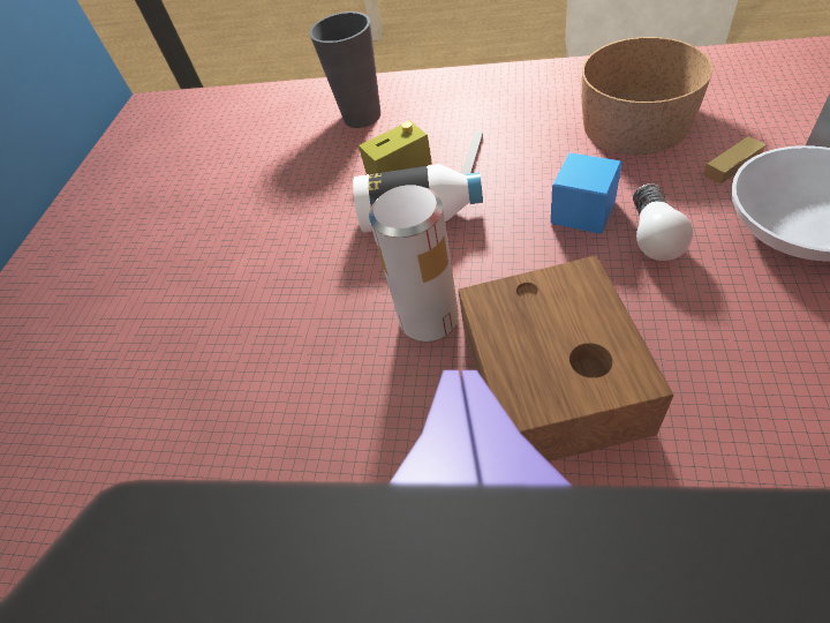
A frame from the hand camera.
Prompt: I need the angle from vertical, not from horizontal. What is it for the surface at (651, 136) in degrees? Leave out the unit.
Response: 7

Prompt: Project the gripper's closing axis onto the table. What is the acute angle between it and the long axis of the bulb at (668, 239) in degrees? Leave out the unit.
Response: 88

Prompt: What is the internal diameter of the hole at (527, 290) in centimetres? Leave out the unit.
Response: 1.6

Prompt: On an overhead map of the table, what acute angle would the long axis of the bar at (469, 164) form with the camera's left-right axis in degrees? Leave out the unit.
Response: 75

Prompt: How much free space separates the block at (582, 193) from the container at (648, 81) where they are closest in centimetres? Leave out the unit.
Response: 6.8

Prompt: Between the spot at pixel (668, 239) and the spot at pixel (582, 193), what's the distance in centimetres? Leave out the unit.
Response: 8.4

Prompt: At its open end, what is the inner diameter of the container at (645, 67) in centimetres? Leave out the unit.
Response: 12.1

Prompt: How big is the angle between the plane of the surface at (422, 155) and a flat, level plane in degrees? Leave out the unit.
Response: 90

